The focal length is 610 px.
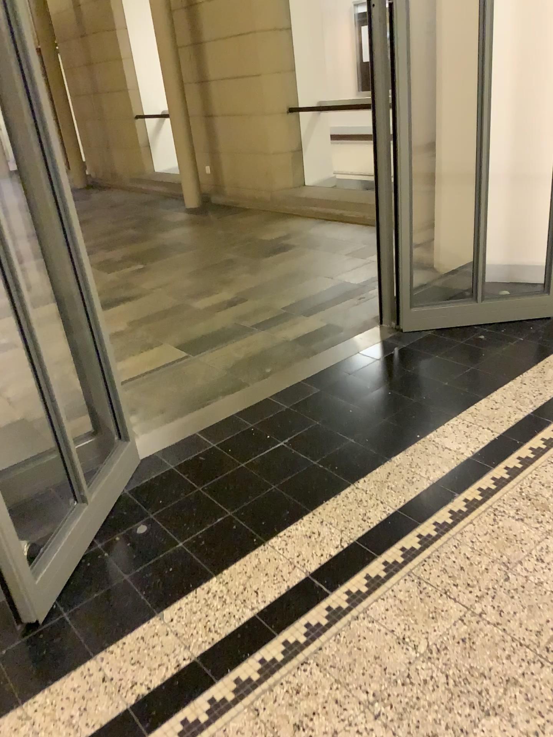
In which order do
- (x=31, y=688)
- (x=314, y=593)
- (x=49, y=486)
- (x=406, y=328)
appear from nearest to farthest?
(x=31, y=688) → (x=314, y=593) → (x=49, y=486) → (x=406, y=328)

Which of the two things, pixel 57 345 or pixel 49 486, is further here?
pixel 49 486

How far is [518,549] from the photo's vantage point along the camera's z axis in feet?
6.00

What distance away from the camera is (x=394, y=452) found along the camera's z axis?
235 centimetres

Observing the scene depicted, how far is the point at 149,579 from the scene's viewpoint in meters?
1.90

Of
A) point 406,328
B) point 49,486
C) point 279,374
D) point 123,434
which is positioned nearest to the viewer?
point 49,486

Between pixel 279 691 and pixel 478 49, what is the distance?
8.70ft

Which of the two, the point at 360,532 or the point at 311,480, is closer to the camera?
the point at 360,532

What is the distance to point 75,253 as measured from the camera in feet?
7.13

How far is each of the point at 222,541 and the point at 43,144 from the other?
138 centimetres

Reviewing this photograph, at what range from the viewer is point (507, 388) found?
2652mm

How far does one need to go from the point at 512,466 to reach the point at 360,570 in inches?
28.6

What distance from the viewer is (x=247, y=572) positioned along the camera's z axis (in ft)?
6.18

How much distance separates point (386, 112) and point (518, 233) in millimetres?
1285

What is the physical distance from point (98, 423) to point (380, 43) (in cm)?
211

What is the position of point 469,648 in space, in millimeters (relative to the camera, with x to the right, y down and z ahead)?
(491, 727, 1553)

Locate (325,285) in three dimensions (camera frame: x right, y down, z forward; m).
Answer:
(0.34, -0.52, 4.21)

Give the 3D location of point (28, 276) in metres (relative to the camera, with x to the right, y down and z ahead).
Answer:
(-0.71, -0.24, 1.77)

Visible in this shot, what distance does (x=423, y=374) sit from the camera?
2.86 metres

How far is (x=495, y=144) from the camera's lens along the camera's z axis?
11.6 ft

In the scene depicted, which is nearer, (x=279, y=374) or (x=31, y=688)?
(x=31, y=688)

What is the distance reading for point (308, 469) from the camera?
7.65 feet

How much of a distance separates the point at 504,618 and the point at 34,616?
1313mm
